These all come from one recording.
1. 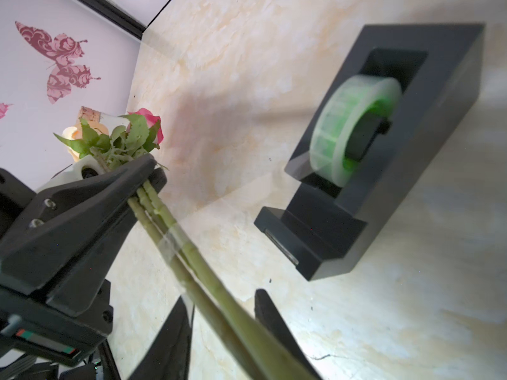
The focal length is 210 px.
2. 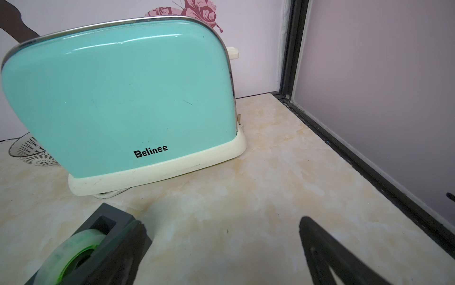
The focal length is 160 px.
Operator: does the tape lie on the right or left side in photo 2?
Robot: left
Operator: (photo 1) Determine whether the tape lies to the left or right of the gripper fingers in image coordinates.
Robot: right
